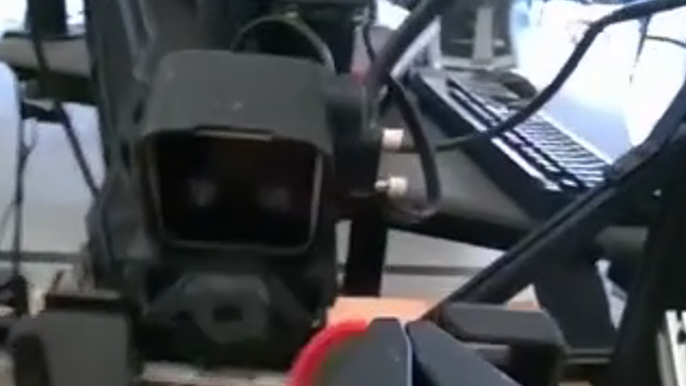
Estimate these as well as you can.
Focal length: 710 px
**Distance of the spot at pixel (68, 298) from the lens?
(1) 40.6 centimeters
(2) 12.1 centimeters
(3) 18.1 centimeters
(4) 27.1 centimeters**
3

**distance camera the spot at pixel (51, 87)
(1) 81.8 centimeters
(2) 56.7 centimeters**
1

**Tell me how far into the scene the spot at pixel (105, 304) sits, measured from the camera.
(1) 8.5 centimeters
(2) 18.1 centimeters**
2

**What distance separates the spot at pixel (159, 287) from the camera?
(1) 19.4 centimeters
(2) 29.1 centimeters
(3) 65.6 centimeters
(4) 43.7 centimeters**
1

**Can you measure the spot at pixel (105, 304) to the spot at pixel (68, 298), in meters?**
0.010 meters.

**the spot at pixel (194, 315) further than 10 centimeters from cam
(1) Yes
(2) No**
1

